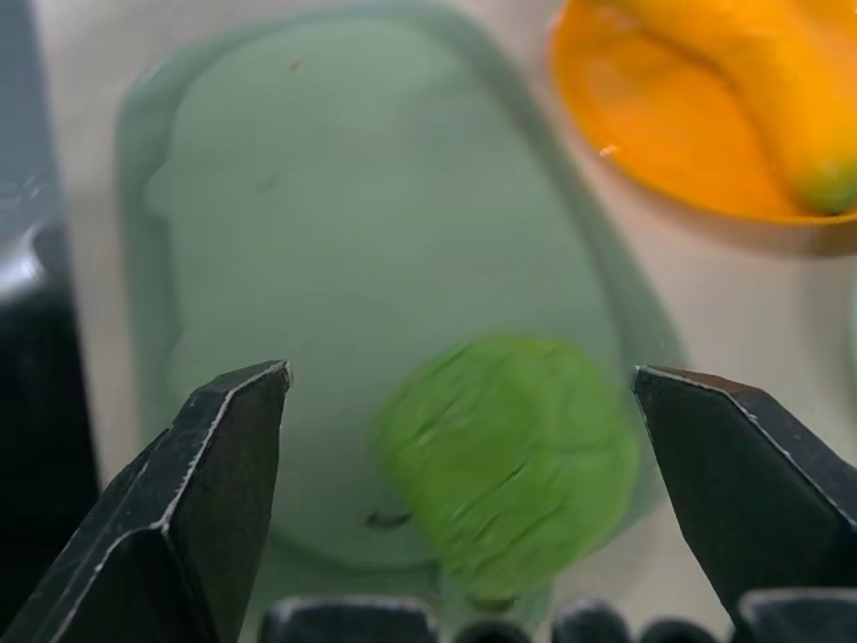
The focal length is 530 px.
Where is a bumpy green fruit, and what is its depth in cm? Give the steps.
Position in the image: (506, 442)
Endpoints: (454, 350), (579, 558)
Span in pixels = √((579 - 454)² + (558 - 350)²) = 243 px
Physical span ≈ 6.2 cm
Distance from the camera = focal length × physical span / span in pixels = 530 × 6.2 / 243 = 13.5 cm
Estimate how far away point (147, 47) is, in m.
0.295
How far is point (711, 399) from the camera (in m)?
0.077
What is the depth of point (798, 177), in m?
0.229
